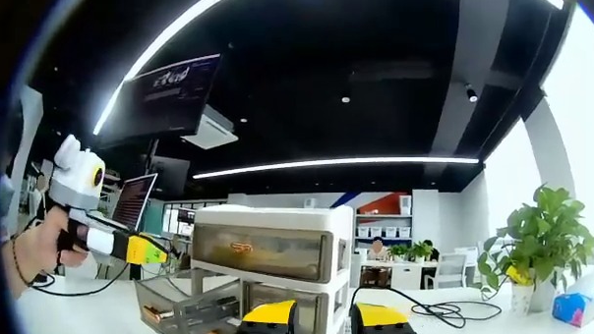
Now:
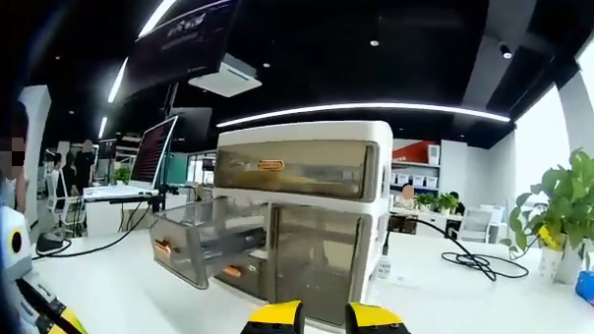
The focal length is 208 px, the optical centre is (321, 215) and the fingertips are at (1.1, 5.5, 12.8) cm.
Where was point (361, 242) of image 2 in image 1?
[320, 316]
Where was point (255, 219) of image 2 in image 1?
[229, 289]
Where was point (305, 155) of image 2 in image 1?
[271, 241]
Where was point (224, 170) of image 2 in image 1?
[201, 245]
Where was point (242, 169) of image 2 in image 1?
[217, 247]
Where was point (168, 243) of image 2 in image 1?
[156, 311]
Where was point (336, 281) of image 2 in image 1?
out of view
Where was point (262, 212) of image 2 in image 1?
[235, 287]
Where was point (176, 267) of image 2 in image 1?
[164, 331]
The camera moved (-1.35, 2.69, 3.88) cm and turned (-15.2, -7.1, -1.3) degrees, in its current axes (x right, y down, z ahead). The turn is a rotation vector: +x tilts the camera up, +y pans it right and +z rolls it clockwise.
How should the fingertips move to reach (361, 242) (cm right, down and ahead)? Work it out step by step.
In image 1: (320, 316)
Lens distortion: too large to triangulate
Estimated depth ≈ 19.5 cm
Right of the camera = (x - centre x) * depth / focal length = (361 - 321) * 19.5 / 208 = 3.8 cm
Down from the camera = (y - centre y) * depth / focal length = (242 - 215) * 19.5 / 208 = 2.5 cm
Offset = (right, down, depth) - fingertips = (3.8, 2.5, 19.5) - (1.1, 5.5, 12.8) = (2.7, -3.0, 6.7) cm
Between the fingers? no
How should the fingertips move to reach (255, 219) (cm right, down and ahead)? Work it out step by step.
In image 1: (229, 289)
Lens distortion: too large to triangulate
Estimated depth ≈ 23.8 cm
Right of the camera ≈ -7.8 cm
Down from the camera ≈ 0.4 cm
Offset = (right, down, depth) - fingertips = (-7.8, 0.4, 23.8) - (1.1, 5.5, 12.8) = (-8.9, -5.1, 11.0) cm
Between the fingers? no
